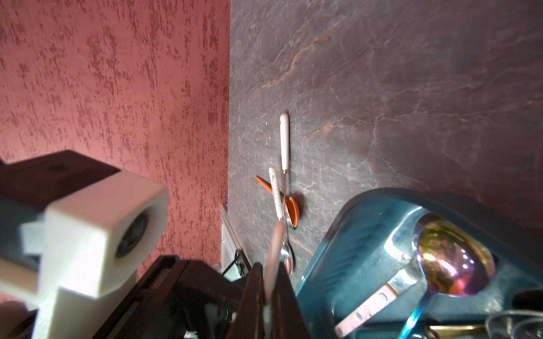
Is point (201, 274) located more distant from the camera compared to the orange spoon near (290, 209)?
No
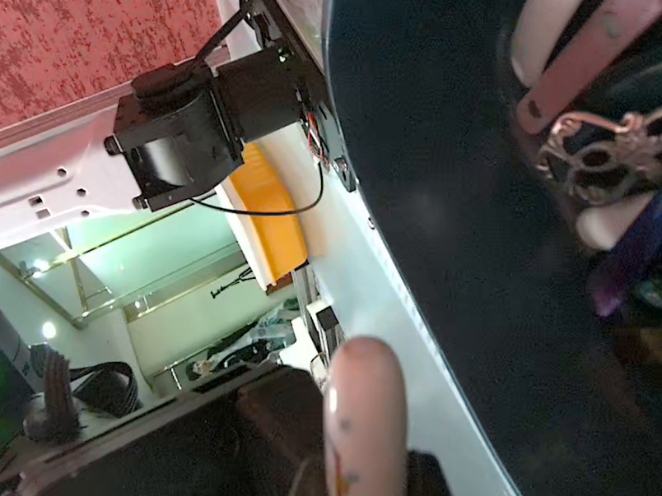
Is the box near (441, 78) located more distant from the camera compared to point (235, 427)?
Yes
